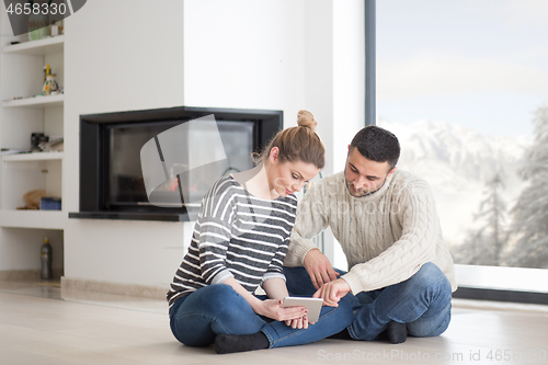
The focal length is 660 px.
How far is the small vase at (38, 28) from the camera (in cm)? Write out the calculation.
Opposite edges: (38, 14), (38, 39)
Actual size ≈ 18.7 cm
Size in the image = 39 - 14 = 25 px
Distance from the camera = focal length × actual size / size in the image = 660 × 18.7 / 25 = 493.7 cm
